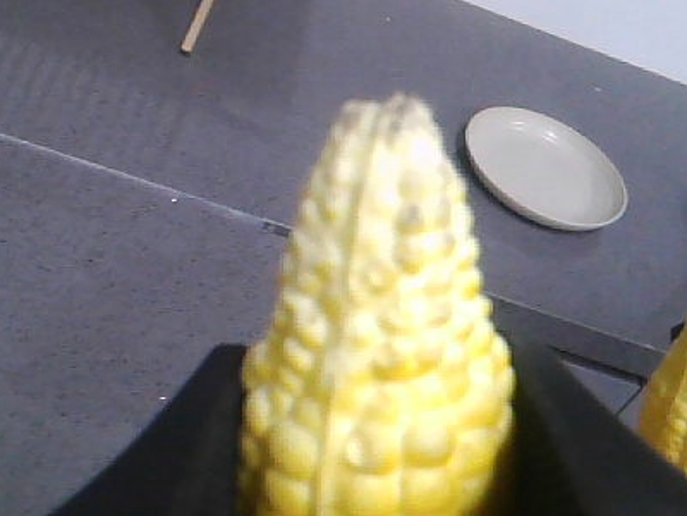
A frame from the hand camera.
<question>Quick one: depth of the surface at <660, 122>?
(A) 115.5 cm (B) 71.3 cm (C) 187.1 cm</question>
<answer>A</answer>
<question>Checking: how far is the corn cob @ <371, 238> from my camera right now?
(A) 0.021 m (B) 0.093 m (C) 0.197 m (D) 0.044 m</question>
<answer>B</answer>
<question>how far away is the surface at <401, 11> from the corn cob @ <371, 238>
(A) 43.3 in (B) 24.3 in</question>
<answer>A</answer>
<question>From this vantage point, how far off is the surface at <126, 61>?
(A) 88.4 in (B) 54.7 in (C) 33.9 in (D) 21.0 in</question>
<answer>C</answer>
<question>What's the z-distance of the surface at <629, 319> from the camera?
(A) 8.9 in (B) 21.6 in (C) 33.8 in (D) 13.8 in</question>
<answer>C</answer>
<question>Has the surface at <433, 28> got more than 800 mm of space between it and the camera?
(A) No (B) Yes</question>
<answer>B</answer>
